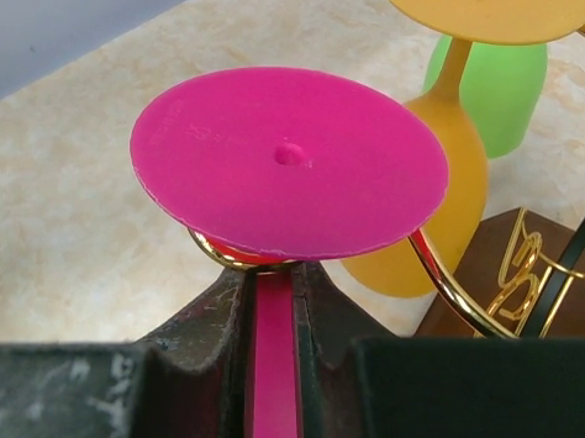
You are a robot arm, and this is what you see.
distance camera to point 114,159 (inches): 20.0
closer to viewer point 386,62 vs point 325,291: point 325,291
camera-to-point 4,185 distance (inches): 19.7
point 94,202 range from camera (inches): 18.8
point 233,183 range from camera (inches): 4.4
camera-to-point 30,43 distance (inches): 24.5
